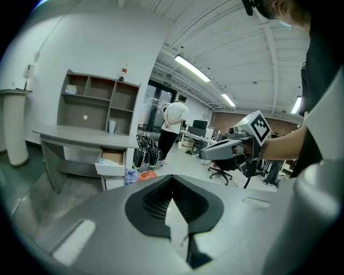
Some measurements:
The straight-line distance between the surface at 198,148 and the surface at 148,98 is 3.10 metres.
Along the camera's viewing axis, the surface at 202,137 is 2.45 metres out.
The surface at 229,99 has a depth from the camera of 2.85 metres.
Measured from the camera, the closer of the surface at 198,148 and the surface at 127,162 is the surface at 127,162.
